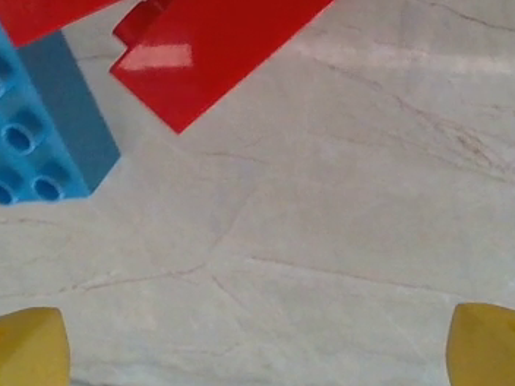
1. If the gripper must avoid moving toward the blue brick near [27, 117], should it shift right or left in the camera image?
right
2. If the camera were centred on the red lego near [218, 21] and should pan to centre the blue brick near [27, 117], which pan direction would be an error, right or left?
right
